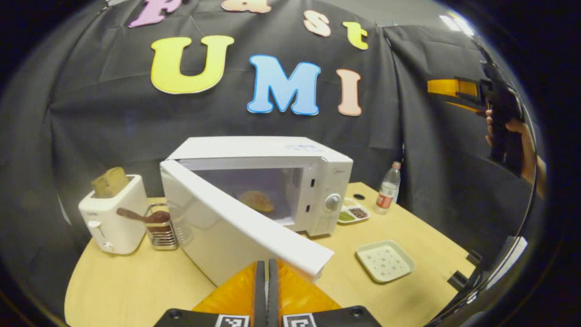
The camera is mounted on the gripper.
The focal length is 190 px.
Could you tell me how far apart the spot at (289, 209) and the spot at (287, 46) really are? Report lengths in centimetres. No need to be exact. Tell me briefly.
=> About 82 cm.
Of the two, the spot at (372, 214) and the spot at (257, 274), which is closest to the camera? Answer in a sentence.
=> That would be the spot at (257, 274).
The spot at (287, 46) — depth? Report lengths in centimetres. No need to be exact. Tell me briefly.
=> Close to 75 cm.
Is it the case that the spot at (118, 125) is closer to the camera than the spot at (222, 216)? True or false?
=> false
Which is farther out, the spot at (297, 168) or the spot at (289, 209)? Tell me briefly.
=> The spot at (289, 209).
